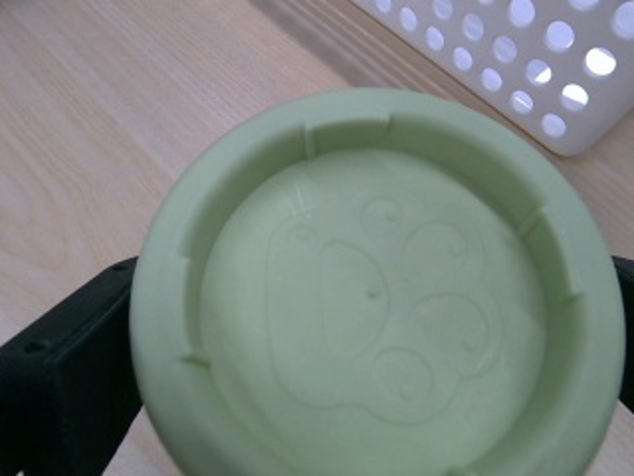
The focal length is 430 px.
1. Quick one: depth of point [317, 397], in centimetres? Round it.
around 7 cm
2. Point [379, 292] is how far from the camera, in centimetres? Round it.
around 7 cm
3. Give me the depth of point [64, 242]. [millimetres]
around 154 mm
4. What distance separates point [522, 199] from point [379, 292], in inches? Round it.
around 1 in
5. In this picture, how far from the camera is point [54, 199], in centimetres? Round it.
around 16 cm
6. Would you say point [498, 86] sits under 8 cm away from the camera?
no
